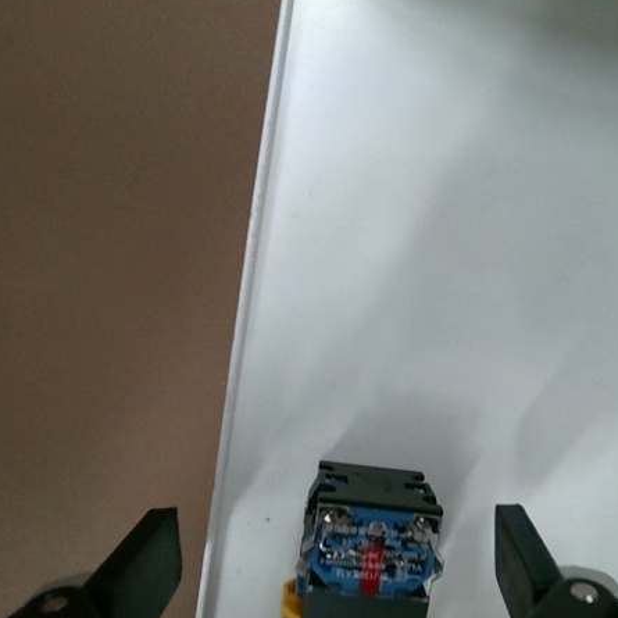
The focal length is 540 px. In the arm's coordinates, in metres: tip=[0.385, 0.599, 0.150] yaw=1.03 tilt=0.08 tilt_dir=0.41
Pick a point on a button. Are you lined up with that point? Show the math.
Button: at (370, 563)
Where the gripper would land: (337, 515)
Offset right in the image ≈ 0.008 m
Offset up in the image ≈ 0.002 m
Image right, in the arm's axes = (cos(yaw), sin(yaw)) = (cos(1.03), sin(1.03)) = (0.515, 0.857)
Image up, in the arm's axes = (-sin(yaw), cos(yaw)) = (-0.857, 0.515)
Move = offset right · image right + offset up · image up = 0.008 · (0.515, 0.857) + 0.002 · (-0.857, 0.515) = (0.002, 0.008) m
New position = tip + move = (0.385, 0.599) + (0.002, 0.008) = (0.387, 0.607) m
Length of the move = √(0.002² + 0.008²) = 0.008 m
Lined up (within 0.02 m)? 0.008 < 0.02, so yes
